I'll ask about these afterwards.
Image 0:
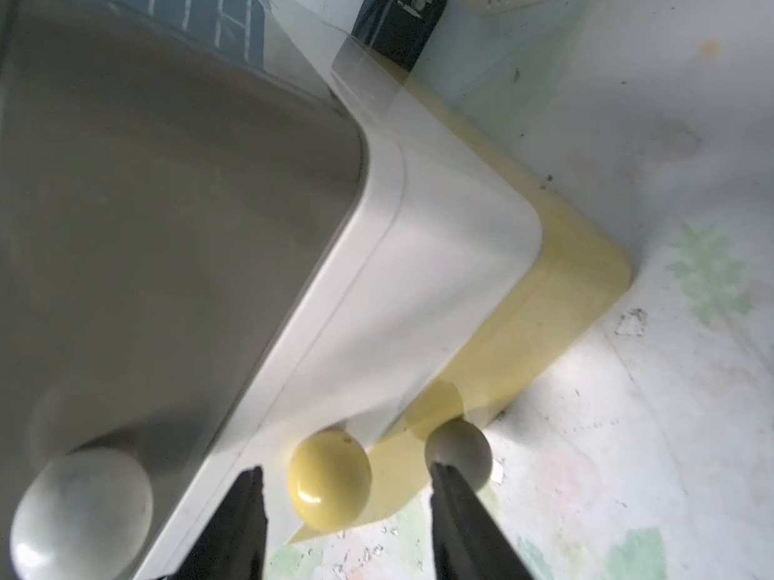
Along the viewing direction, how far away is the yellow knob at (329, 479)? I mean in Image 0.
5.1 inches
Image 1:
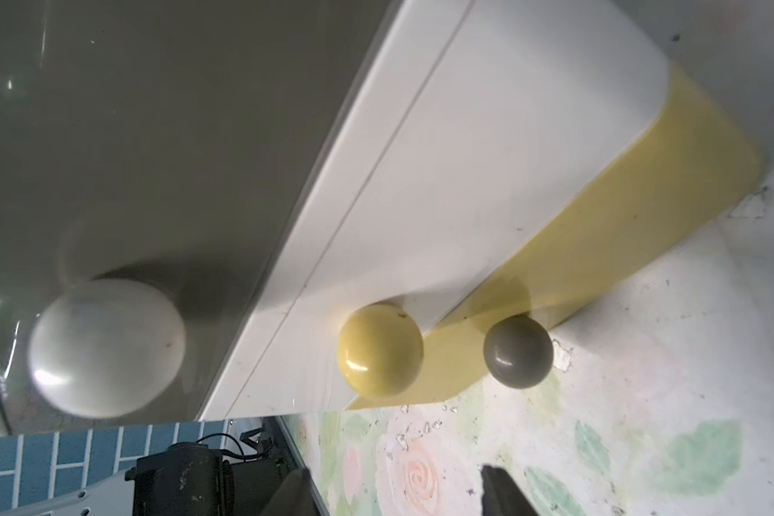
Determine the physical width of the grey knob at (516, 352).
1.1 inches
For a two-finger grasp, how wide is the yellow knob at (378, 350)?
1.1 inches
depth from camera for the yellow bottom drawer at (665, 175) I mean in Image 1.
4.4 inches
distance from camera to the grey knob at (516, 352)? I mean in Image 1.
6.2 inches
